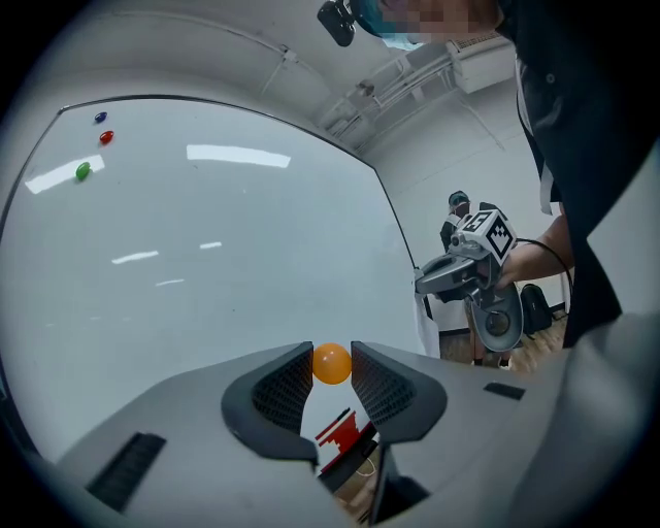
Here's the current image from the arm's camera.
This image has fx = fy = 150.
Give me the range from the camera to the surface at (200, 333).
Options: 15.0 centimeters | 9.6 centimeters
15.0 centimeters

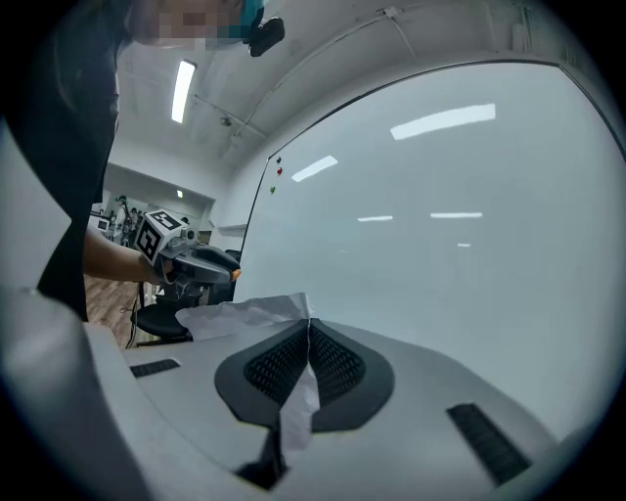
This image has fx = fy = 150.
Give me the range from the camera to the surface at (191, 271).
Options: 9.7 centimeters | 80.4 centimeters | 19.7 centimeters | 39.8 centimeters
19.7 centimeters

